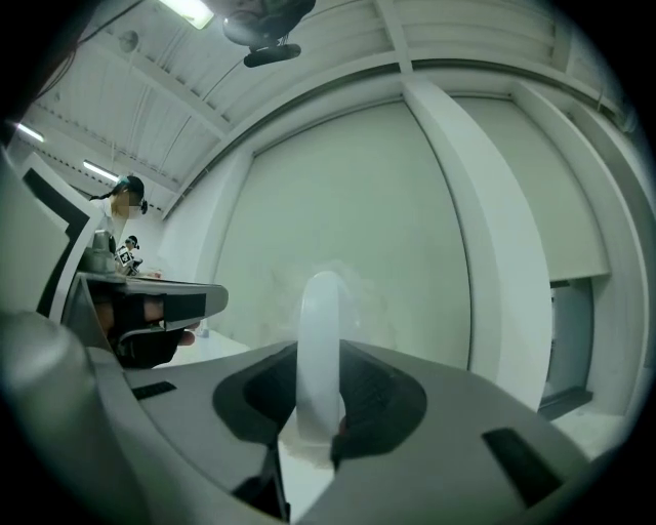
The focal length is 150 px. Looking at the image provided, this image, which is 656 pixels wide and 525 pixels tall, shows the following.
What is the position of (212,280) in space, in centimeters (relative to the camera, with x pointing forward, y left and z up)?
(105.8, 92.4, -15.1)

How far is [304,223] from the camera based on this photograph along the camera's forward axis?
0.834 m

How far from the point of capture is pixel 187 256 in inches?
45.12

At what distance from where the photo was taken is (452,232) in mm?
528

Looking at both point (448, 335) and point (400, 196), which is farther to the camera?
point (400, 196)

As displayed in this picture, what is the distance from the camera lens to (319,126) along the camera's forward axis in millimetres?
1152

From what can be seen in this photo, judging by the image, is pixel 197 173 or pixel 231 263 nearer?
pixel 231 263

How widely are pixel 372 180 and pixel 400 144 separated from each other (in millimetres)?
345

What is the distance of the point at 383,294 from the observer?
22.33 inches

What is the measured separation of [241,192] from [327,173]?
0.947 m

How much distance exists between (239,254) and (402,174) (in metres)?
1.129

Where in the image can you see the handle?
(319, 350)

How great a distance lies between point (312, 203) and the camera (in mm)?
861

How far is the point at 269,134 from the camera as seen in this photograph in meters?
1.287

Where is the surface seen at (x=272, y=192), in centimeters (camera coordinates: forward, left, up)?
(107.1, 42.6, 52.3)

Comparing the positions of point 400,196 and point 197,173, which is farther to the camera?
point 197,173

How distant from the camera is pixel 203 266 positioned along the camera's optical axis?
1.018 meters

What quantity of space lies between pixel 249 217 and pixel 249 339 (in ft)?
2.828
